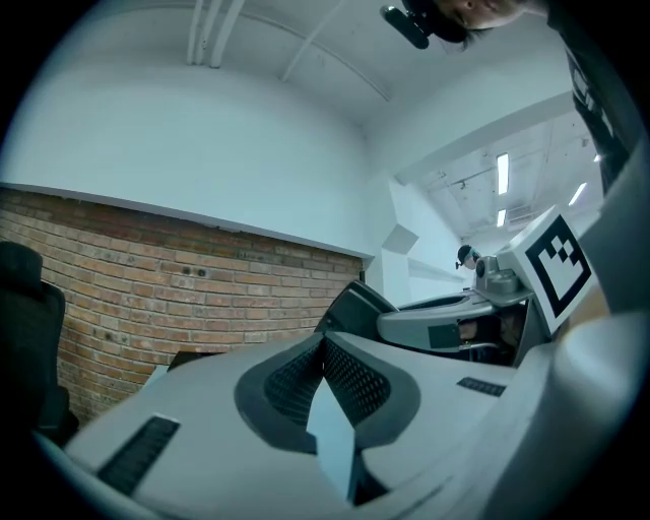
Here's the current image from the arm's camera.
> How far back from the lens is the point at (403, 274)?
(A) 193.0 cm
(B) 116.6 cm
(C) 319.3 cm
(B)
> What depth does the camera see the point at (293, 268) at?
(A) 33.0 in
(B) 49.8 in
(A)
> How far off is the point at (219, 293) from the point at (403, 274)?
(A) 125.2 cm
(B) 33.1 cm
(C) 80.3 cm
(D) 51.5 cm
(A)
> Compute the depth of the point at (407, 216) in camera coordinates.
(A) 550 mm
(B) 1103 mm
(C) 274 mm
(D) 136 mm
(B)
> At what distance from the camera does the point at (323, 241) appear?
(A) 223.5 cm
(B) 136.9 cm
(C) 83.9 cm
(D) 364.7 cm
(C)
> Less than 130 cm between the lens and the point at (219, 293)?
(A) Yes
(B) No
(A)
